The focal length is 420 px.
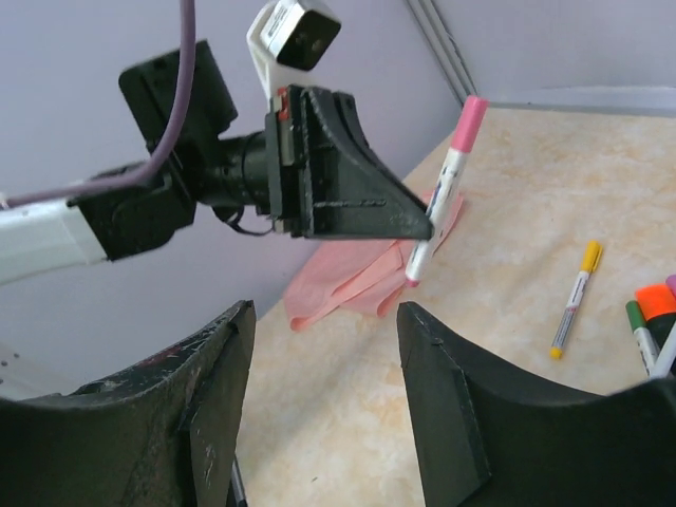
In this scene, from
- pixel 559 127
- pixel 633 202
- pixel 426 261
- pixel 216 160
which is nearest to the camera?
pixel 426 261

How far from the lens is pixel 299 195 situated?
0.29m

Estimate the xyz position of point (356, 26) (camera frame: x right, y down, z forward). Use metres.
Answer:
(0.033, -0.403, 0.720)

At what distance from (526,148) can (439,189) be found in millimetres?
461

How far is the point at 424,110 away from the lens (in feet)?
2.71

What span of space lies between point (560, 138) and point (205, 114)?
20.41 inches

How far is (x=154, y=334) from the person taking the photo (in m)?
0.77

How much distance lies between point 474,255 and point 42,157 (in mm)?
626

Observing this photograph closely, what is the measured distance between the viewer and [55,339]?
70.7 centimetres

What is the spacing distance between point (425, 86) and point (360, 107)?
144mm

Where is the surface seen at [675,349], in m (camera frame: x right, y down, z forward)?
(0.266, 0.072, 0.322)

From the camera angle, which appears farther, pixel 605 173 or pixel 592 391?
pixel 605 173

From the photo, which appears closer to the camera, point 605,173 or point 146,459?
point 146,459

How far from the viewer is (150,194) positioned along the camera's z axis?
11.87 inches

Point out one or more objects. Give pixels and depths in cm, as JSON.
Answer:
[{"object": "yellow-capped pen", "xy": [576, 299], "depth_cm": 41.2}, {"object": "crumpled pink cloth", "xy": [359, 279], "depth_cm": 65.7}]

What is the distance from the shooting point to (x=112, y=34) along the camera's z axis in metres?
0.58

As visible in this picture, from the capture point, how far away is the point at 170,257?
0.74 m

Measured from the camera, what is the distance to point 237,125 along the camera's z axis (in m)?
0.70
